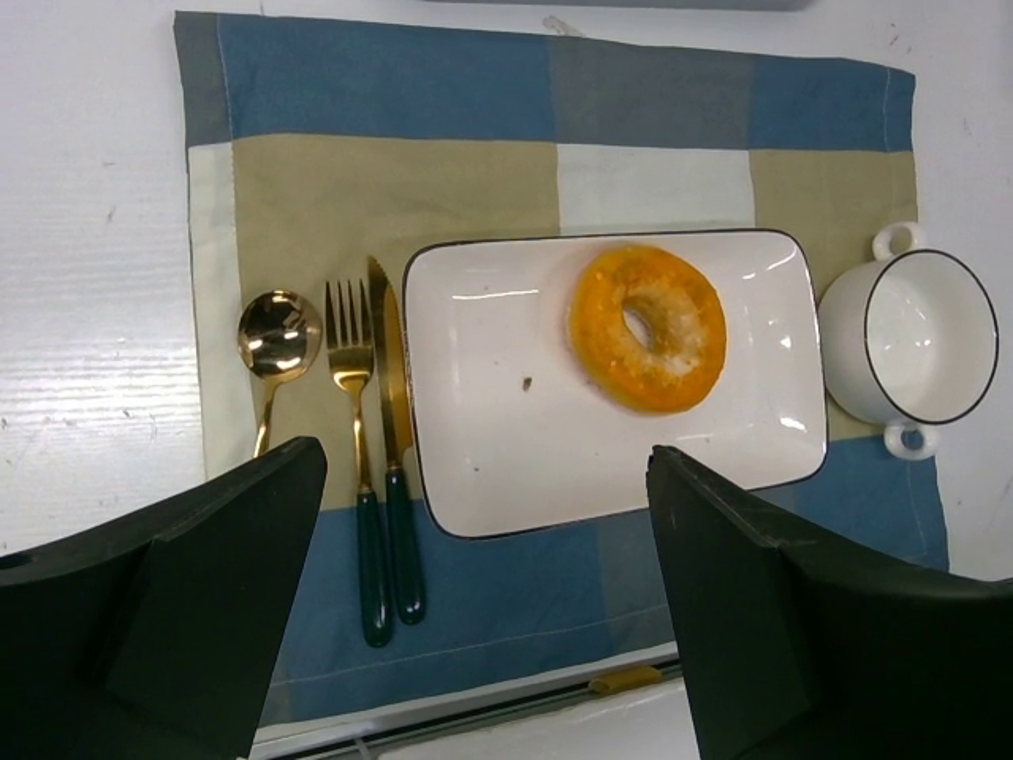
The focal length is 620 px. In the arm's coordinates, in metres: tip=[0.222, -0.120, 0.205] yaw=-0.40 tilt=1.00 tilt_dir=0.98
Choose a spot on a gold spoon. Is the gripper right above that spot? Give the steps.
Gold spoon: at (279, 323)
Spot straight below the gripper: (393, 447)
Gap right in the image ≈ -0.059 m
Gap up in the image ≈ 0.061 m
Image right, in the arm's axes = (cos(yaw), sin(yaw)) = (cos(-0.40), sin(-0.40)) = (0.921, -0.389)
Image up, in the arm's axes = (-sin(yaw), cos(yaw)) = (0.389, 0.921)
Move = gap right × image right + gap up × image up = -0.059 × (0.921, -0.389) + 0.061 × (0.389, 0.921) = (-0.031, 0.079) m
Goal = tip + move = (0.222, -0.120) + (-0.031, 0.079) = (0.191, -0.041) m
Distance to move = √((-0.031)² + 0.079²) = 0.085 m
Lined up (within 0.02 m)? 0.085 ≥ 0.02, so no
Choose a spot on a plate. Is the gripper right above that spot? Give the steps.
Plate: at (526, 447)
Spot straight below the gripper: (393, 447)
Gap right in the image ≈ 0.073 m
Gap up in the image ≈ 0.000 m
Image right, in the arm's axes = (cos(yaw), sin(yaw)) = (cos(-0.40), sin(-0.40)) = (0.921, -0.389)
Image up, in the arm's axes = (-sin(yaw), cos(yaw)) = (0.389, 0.921)
Move = gap right × image right + gap up × image up = 0.073 × (0.921, -0.389) + 0.000 × (0.389, 0.921) = (0.067, -0.028) m
Goal = tip + move = (0.222, -0.120) + (0.067, -0.028) = (0.289, -0.148) m
Distance to move = √(0.067² + (-0.028)²) = 0.073 m
Lined up (within 0.02 m)? 0.073 ≥ 0.02, so no
